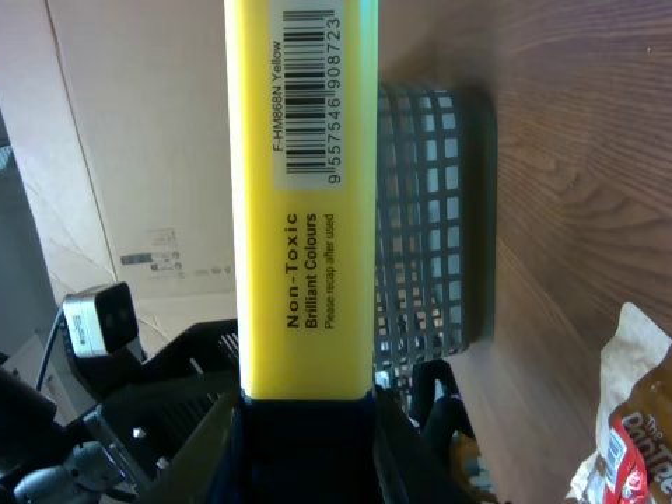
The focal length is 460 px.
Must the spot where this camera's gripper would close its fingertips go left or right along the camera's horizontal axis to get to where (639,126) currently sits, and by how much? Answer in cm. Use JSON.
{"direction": "right", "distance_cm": 17.7}

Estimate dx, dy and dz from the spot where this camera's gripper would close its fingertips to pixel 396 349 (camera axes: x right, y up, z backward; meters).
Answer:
(0.088, -0.100, -0.540)

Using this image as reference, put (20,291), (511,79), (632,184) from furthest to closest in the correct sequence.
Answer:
(20,291), (511,79), (632,184)

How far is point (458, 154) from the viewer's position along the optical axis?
52.5 centimetres

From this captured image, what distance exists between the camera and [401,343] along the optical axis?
632 millimetres

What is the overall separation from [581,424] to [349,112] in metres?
0.39

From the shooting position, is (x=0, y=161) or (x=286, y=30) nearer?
(x=286, y=30)

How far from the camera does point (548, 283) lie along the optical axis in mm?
408

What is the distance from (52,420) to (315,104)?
0.33 metres

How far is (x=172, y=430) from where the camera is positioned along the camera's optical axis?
24.6cm

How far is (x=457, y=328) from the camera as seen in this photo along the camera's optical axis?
62.4 cm

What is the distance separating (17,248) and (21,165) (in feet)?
8.07

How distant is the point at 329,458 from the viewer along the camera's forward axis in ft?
0.27

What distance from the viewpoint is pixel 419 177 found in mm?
535

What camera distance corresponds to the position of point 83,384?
0.926 feet

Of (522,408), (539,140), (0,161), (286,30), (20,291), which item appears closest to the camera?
(286,30)

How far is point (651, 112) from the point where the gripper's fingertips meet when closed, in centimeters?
26.0

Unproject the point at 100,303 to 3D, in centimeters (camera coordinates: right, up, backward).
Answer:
(-15.1, -3.3, -28.4)

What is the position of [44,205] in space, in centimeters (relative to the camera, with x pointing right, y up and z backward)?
(-58.8, 9.5, -88.3)

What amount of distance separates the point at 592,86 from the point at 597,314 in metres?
0.16

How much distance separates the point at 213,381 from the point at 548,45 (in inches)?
13.89

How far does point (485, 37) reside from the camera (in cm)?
51.3

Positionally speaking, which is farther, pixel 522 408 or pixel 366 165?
pixel 522 408

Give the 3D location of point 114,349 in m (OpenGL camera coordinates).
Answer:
(-0.145, -0.064, -0.289)

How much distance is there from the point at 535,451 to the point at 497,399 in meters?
0.13

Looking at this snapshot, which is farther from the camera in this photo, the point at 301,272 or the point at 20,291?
the point at 20,291

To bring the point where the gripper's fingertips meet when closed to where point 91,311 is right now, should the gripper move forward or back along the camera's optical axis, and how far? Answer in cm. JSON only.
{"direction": "forward", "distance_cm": 18.4}
